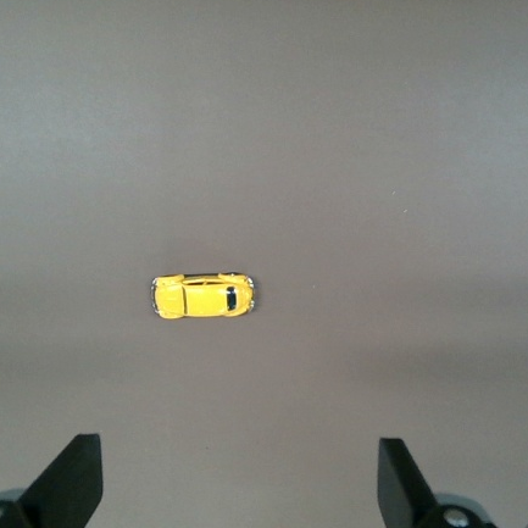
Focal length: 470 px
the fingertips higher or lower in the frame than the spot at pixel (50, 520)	higher
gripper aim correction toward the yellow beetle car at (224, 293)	left 38 millimetres, then up 3 millimetres
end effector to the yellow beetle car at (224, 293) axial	335 millimetres
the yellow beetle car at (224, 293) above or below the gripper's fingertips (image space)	above
